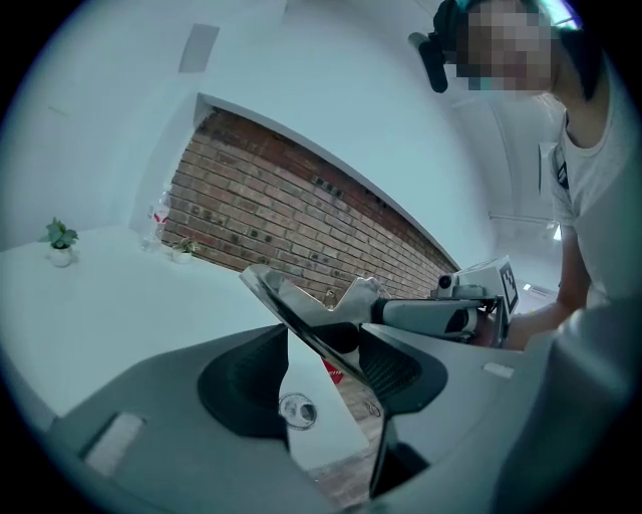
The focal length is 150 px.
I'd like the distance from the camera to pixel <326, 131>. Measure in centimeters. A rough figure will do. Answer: 62 cm
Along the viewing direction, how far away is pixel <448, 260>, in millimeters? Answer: 1633 mm
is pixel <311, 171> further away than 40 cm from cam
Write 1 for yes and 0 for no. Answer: 1
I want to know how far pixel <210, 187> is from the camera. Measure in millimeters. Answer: 596 mm
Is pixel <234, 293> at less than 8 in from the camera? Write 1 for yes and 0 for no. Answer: 0
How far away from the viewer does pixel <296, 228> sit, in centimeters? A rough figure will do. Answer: 81 cm
